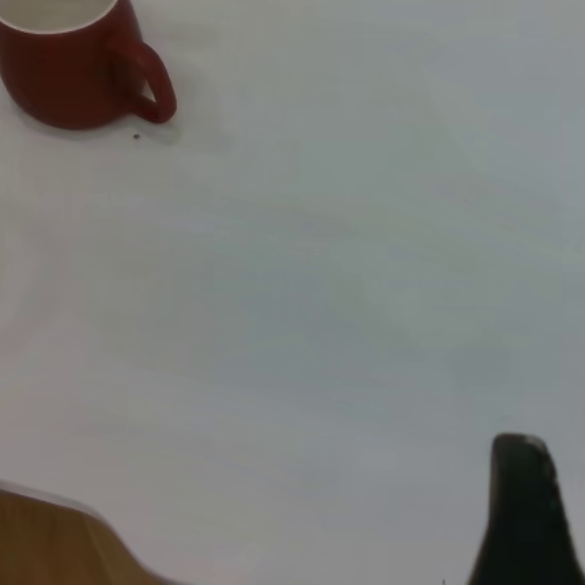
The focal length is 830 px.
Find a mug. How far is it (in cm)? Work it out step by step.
Position in the image: (75, 60)
Opposite edges: (5, 82), (135, 17)
Size in pixels = √((135 − 5)² + (82 − 17)²) = 145 px
True size ≈ 9.3 cm
Distance from the camera = focal length × true size ÷ size in pixels = 830 × 9.3 ÷ 145 = 53.2 cm
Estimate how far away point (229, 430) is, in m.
0.47
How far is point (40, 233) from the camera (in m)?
0.53
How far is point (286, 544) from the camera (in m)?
0.44
